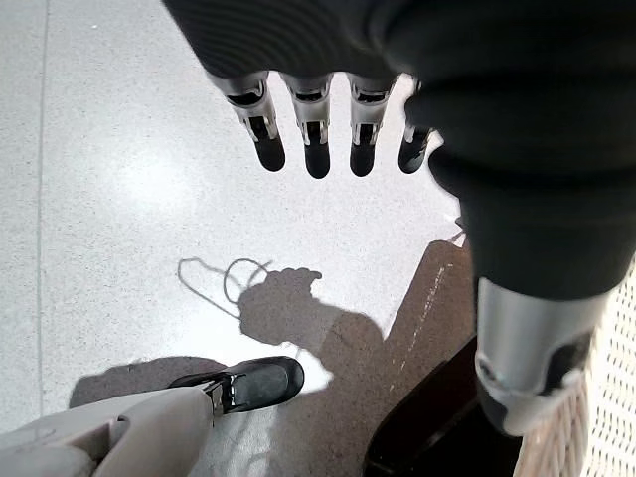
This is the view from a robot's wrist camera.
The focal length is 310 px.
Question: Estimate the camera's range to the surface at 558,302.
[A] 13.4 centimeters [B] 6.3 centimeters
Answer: [B] 6.3 centimeters

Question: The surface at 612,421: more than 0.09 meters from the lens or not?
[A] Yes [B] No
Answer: [A] Yes

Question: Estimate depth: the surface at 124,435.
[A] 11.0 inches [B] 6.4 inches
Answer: [B] 6.4 inches

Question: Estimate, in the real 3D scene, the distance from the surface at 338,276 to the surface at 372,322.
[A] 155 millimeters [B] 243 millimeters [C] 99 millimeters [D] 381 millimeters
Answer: [C] 99 millimeters

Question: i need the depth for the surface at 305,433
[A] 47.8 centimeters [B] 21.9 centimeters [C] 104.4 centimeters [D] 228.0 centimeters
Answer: [A] 47.8 centimeters

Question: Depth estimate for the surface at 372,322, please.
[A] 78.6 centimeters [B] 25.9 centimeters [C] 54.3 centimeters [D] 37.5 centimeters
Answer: [C] 54.3 centimeters

